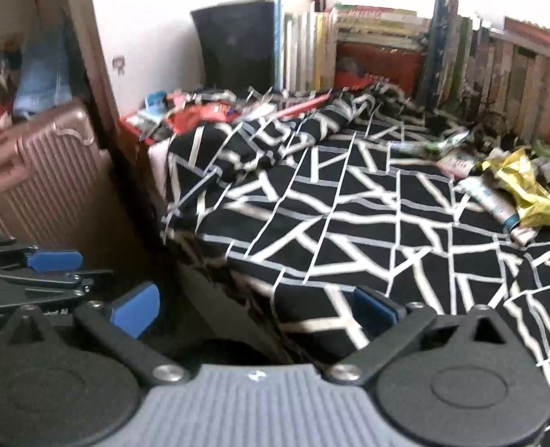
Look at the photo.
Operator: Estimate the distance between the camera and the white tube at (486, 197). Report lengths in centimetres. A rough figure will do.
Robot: Around 37 cm
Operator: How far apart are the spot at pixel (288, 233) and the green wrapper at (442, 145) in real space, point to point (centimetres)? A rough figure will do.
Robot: Around 32 cm
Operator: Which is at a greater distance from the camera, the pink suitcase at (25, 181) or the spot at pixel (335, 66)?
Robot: The spot at pixel (335, 66)
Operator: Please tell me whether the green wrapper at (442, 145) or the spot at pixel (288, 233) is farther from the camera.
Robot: The green wrapper at (442, 145)
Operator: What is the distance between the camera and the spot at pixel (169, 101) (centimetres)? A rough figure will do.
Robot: Around 54 cm
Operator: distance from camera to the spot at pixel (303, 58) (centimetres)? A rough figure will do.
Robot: Around 62 cm
